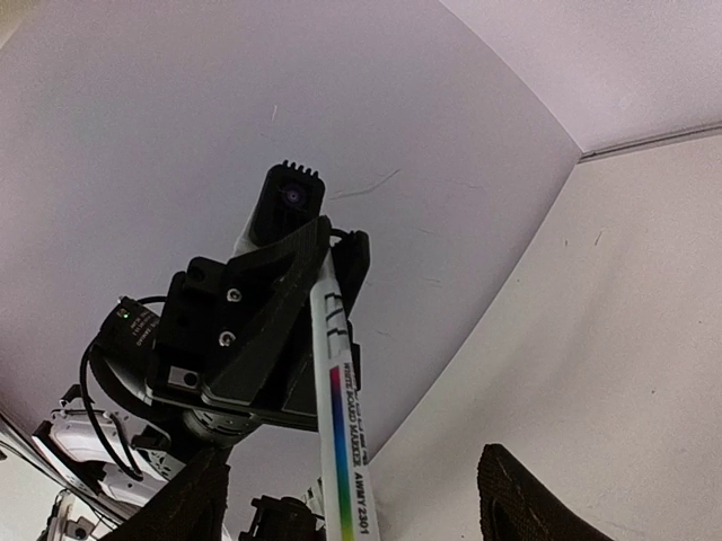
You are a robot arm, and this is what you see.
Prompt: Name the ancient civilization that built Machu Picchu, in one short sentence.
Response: The Inca civilization built Machu Picchu.

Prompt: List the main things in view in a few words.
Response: Robot arm, gripper, camera, whiteboard marker, cables

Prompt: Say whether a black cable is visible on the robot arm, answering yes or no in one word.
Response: Yes

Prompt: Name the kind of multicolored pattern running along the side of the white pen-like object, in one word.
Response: Rainbow

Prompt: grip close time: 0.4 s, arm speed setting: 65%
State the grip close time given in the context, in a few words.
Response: 0.4 s

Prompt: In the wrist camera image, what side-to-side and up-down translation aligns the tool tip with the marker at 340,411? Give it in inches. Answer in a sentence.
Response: Aligning the claw with the marker at 340,411 in the tool frame takes 0.2 inches left and 0.7 inches up.

